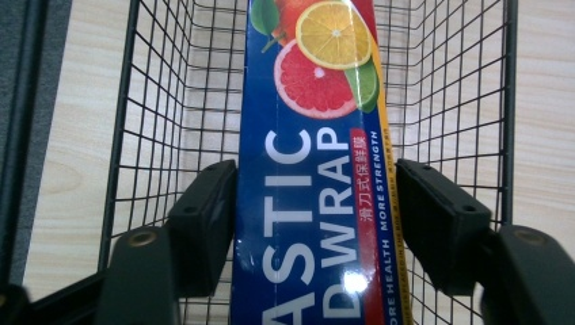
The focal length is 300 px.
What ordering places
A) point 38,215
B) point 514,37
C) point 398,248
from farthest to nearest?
point 38,215
point 514,37
point 398,248

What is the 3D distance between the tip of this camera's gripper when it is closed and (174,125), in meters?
0.097

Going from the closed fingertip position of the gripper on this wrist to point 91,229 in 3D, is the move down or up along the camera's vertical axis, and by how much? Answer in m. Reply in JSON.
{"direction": "down", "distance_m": 0.033}

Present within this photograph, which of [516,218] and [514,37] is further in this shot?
[516,218]

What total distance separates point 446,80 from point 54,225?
0.865 feet

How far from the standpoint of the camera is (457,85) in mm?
198

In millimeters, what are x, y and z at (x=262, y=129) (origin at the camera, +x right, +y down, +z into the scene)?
(-7, -10, 84)

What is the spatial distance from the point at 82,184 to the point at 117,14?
108mm

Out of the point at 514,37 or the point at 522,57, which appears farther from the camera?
the point at 522,57

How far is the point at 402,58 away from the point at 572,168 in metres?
0.141

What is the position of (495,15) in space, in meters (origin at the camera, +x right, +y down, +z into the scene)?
(0.145, -0.103, 0.203)

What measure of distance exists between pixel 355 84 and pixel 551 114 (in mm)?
199

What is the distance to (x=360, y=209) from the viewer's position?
0.250ft

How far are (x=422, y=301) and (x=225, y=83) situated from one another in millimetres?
187

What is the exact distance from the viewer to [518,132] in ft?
0.657

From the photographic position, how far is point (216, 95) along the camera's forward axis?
0.184m

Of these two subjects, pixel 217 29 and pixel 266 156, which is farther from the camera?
pixel 217 29

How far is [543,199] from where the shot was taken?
0.199 metres

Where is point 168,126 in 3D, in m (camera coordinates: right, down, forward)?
(-0.073, -0.022, 0.181)

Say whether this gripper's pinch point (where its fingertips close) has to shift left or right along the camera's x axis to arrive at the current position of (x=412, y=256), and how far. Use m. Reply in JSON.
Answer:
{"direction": "right", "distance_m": 0.071}

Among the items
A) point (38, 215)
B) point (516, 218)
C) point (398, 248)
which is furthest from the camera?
point (516, 218)

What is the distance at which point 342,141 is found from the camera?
83mm

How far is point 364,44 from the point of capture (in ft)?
0.303

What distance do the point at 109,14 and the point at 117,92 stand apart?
0.163 ft

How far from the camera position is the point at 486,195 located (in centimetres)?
19.6

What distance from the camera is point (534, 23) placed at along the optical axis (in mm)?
206

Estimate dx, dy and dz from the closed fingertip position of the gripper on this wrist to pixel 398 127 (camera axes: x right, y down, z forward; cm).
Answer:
(6.3, -3.0, 7.9)
